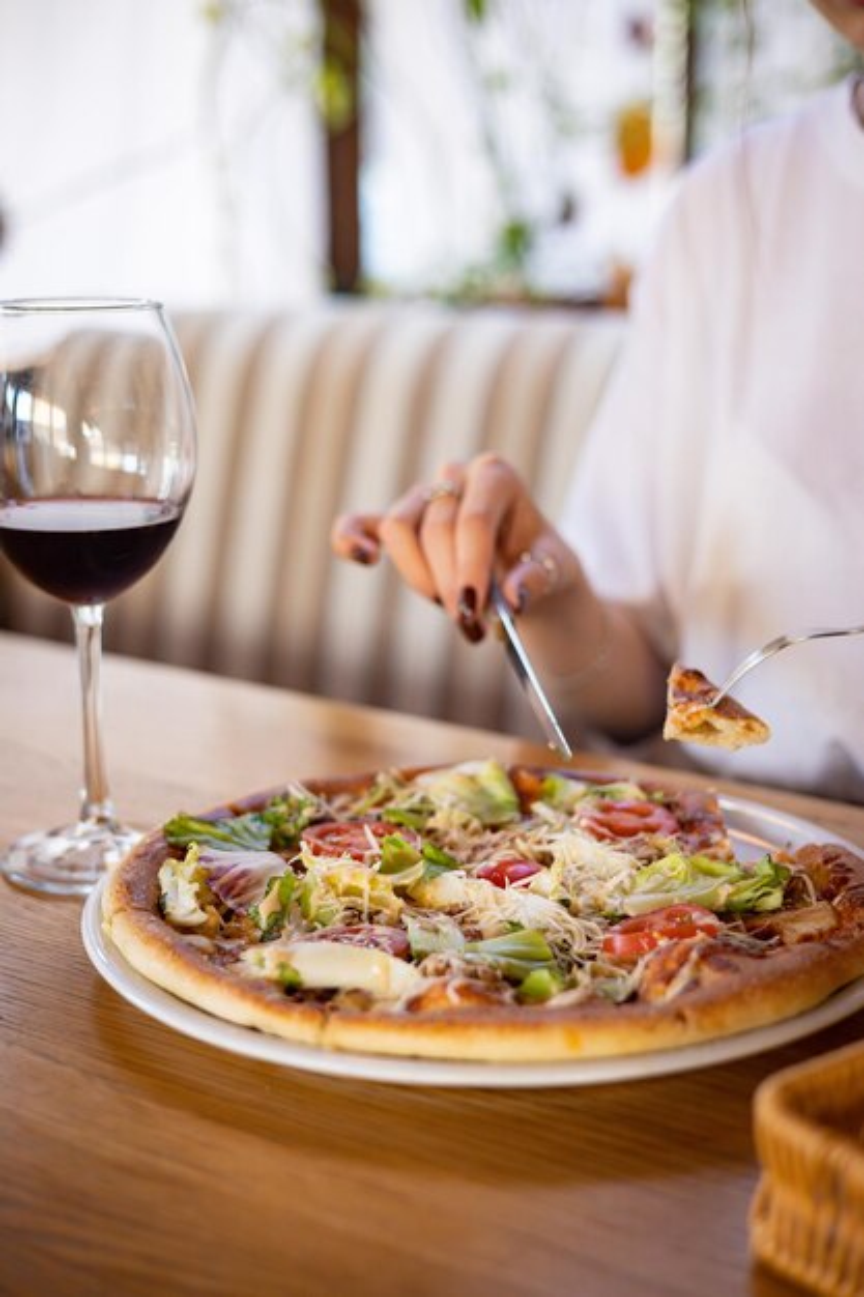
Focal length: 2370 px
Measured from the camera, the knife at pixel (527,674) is 1.03 meters away.
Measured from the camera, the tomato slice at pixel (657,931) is 0.86 meters away.
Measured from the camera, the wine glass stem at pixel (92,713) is 1.02 meters away.
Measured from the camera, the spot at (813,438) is 1.30 meters away.
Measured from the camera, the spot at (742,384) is 1.36 meters away.
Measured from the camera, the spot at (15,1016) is 0.87 meters away.
